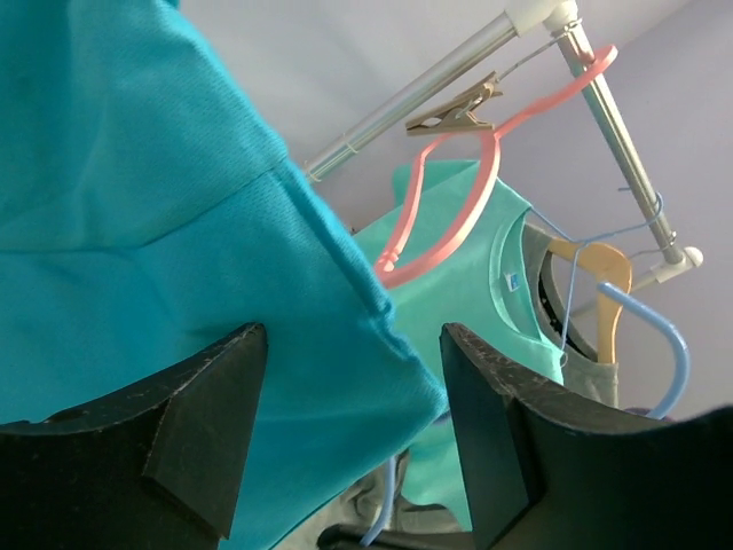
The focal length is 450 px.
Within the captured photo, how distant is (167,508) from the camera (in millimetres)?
80

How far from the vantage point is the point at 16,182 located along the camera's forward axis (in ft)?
0.480

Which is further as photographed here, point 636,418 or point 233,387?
point 233,387

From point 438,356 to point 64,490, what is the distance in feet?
1.836

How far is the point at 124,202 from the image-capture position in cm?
13.6

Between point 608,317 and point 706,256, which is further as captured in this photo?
point 706,256

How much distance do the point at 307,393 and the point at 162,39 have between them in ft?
0.384

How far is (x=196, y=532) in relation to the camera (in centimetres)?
9.2

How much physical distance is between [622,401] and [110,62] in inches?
29.78

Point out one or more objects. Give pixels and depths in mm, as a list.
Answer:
- cloth (171, 241): 136 mm

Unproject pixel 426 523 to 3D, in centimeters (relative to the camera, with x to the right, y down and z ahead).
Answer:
(8.1, 34.4, 63.4)

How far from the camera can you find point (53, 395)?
16.3cm

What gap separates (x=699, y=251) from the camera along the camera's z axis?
612mm

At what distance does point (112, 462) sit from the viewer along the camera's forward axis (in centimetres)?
6.3

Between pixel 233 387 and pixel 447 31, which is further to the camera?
pixel 447 31

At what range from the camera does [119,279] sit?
0.150 m

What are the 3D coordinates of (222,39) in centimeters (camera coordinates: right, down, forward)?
(-19.1, -31.4, 57.6)

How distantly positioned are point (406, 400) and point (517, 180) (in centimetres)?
83.4
